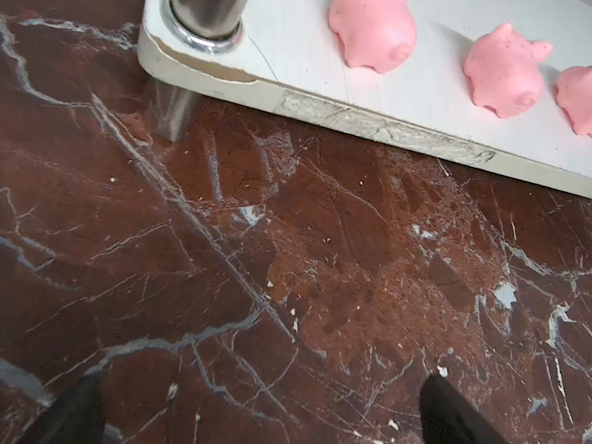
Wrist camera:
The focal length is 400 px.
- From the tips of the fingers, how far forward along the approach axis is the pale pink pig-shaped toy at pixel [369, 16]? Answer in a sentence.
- The fingertips would draw even with the pale pink pig-shaped toy at pixel [369, 16] after a forward move of 10.9 cm.
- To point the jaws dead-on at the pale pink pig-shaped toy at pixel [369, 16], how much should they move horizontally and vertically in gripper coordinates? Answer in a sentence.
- It's 4.4 cm to the right and 6.7 cm up in the gripper's frame.
